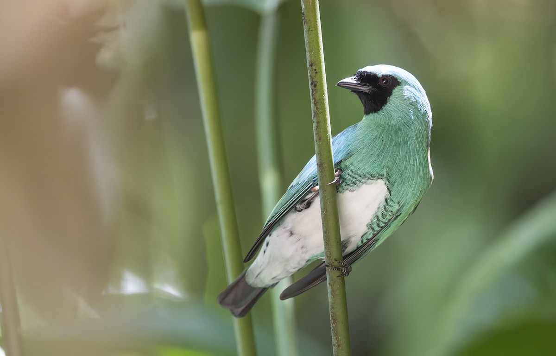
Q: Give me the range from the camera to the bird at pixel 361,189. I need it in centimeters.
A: 32.8 cm
